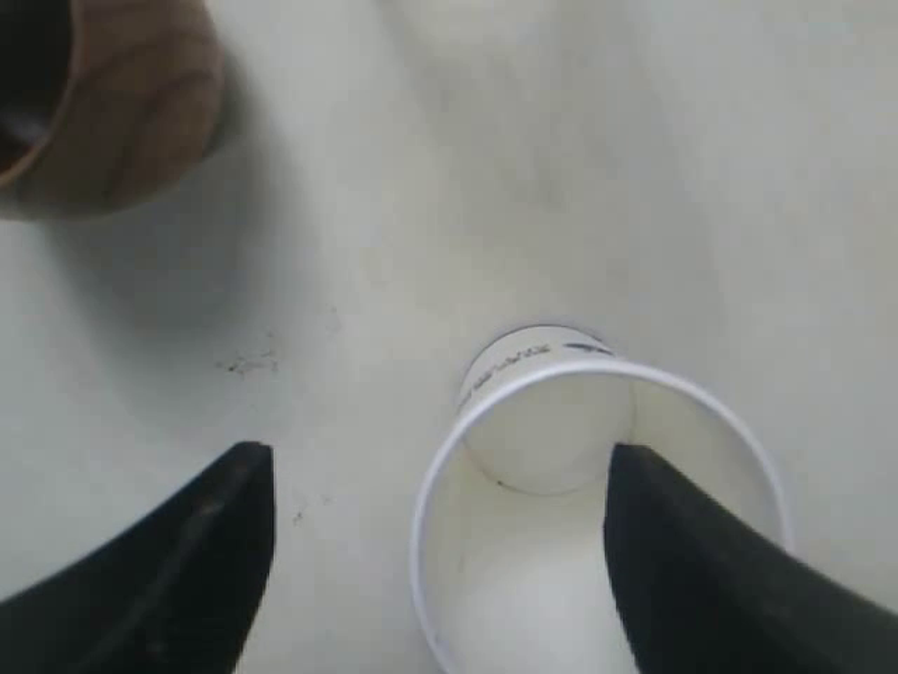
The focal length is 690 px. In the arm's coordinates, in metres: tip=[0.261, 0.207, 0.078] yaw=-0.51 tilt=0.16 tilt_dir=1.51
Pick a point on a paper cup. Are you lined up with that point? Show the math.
Paper cup: at (561, 420)
Where the gripper would land: (461, 349)
Error right in the image ≈ 0.031 m
Error up in the image ≈ -0.019 m
Image right, in the arm's axes = (cos(yaw), sin(yaw)) = (cos(-0.51), sin(-0.51)) = (0.873, -0.488)
Image up, in the arm's axes = (-sin(yaw), cos(yaw)) = (0.488, 0.873)
Move = error right × image right + error up × image up = 0.031 × (0.873, -0.488) + (-0.019) × (0.488, 0.873) = (0.018, -0.032) m
New position = tip + move = (0.261, 0.207) + (0.018, -0.032) = (0.279, 0.175) m
Length of the move = √(0.018² + (-0.032)²) = 0.037 m
Lined up (within 0.02 m)? 0.037 ≥ 0.02, so no
